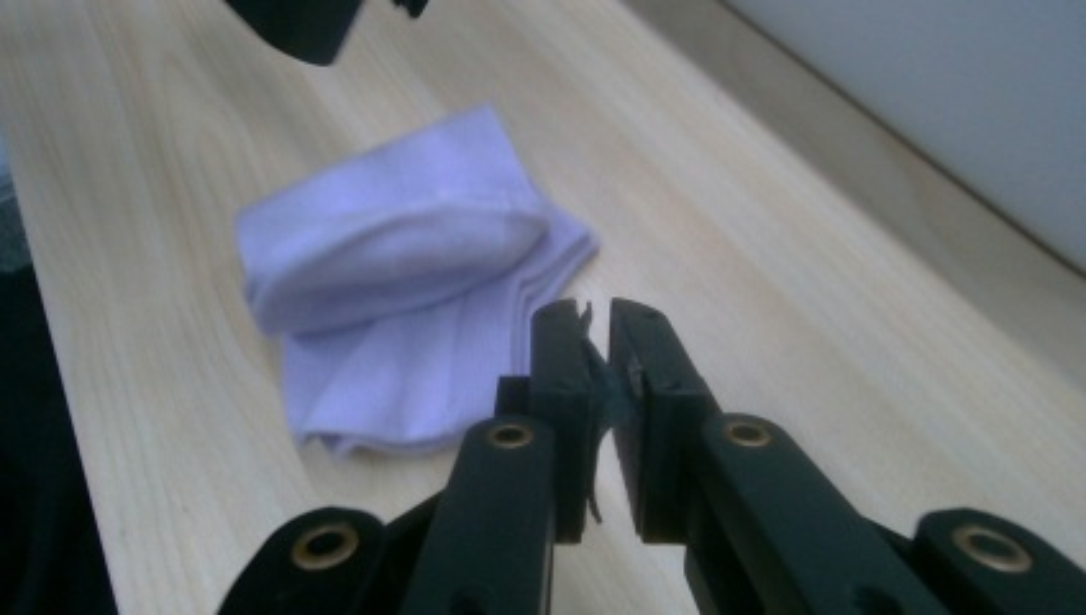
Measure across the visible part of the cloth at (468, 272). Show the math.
Actual span ~ 9.8 cm
Endpoints: (282, 350), (583, 225)
Span in pixels = sqrt((583 - 282)**2 + (350 - 225)**2) = 326 px
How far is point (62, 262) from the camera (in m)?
0.18
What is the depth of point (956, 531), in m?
0.05
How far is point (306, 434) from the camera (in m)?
0.15
